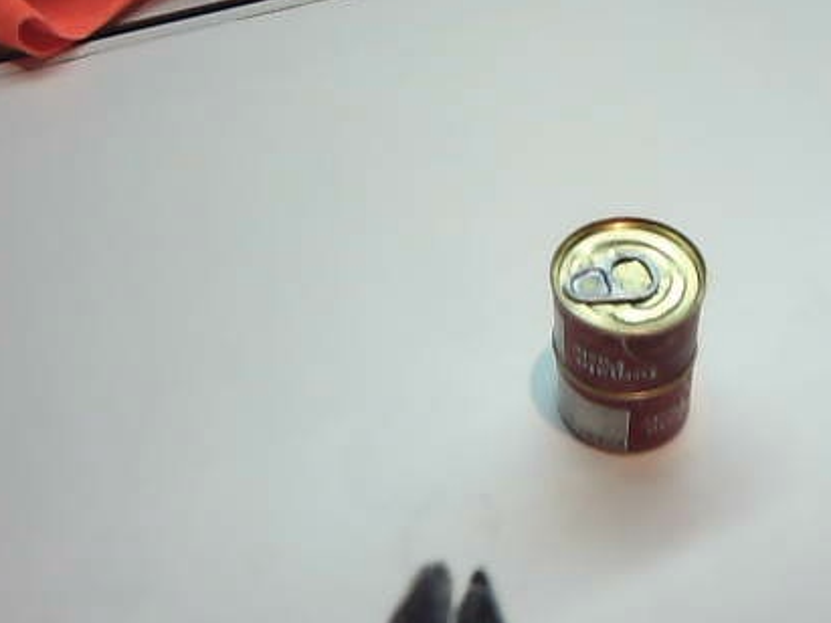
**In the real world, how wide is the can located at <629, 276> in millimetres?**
Close to 49 millimeters.

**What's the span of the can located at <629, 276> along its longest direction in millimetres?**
86 millimeters.

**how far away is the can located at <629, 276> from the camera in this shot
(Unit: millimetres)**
Approximately 317 millimeters.

